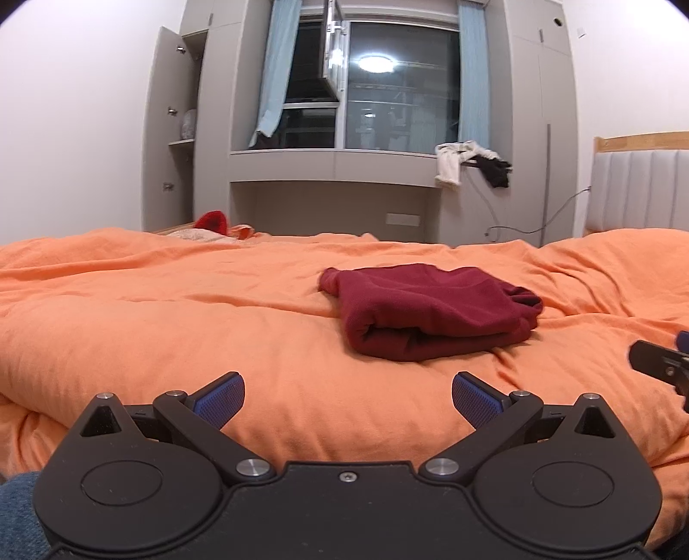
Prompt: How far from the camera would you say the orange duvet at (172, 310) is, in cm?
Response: 31.9 cm

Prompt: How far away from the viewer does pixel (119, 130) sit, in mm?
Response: 1467 mm

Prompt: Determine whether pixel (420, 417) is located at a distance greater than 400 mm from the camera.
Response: no

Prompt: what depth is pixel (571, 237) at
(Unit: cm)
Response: 190.4 cm

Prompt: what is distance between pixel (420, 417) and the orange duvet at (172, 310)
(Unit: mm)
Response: 278 mm

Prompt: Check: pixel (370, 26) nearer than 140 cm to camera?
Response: no

